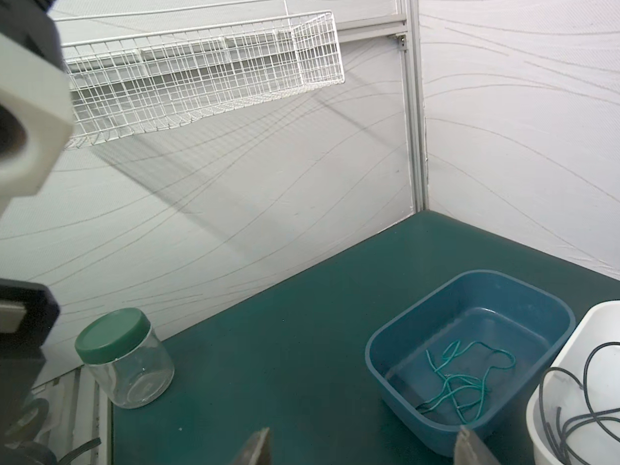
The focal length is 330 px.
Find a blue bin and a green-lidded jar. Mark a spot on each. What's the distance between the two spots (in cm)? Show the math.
Blue bin: at (485, 306), depth ≈ 51.2 cm
Green-lidded jar: at (119, 347), depth ≈ 42.5 cm
Gap across the image ≈ 50.3 cm
Depth gap = 51.2 - 42.5 = 8.7 cm
Straight-line distance = sqrt(gap across the image^2 + depth gap^2) = sqrt(50.3^2 + 8.7^2) = 51.0 cm
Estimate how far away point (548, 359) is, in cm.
35.3
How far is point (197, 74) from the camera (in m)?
0.511
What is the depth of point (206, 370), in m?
0.514
